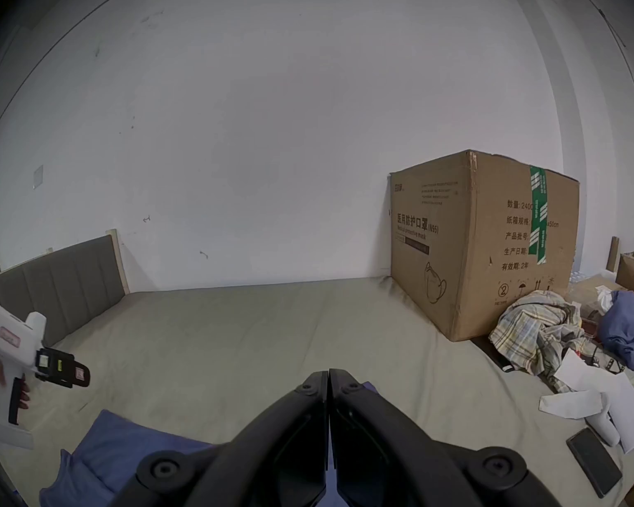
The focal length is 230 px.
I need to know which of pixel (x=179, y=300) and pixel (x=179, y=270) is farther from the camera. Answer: pixel (x=179, y=270)
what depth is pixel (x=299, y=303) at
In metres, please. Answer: 0.857
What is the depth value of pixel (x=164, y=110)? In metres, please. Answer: 0.926
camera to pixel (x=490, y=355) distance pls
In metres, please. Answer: 0.435
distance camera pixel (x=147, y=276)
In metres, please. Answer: 1.111
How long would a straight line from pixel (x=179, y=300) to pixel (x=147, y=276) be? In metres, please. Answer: 0.385
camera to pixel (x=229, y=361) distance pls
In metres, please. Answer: 0.525
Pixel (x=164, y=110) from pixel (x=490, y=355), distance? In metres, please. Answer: 1.669
